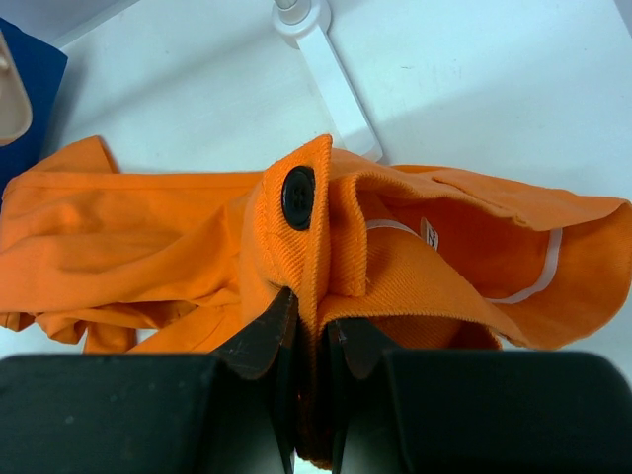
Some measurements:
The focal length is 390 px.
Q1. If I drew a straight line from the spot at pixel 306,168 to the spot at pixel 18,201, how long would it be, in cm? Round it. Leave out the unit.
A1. 46

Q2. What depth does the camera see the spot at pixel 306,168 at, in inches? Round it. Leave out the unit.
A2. 5

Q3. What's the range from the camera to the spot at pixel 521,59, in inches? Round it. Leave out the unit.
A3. 14

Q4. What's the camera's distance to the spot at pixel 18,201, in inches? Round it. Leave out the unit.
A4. 17

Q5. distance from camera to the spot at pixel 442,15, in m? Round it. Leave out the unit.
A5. 0.38

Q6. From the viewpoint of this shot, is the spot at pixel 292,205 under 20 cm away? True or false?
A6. True

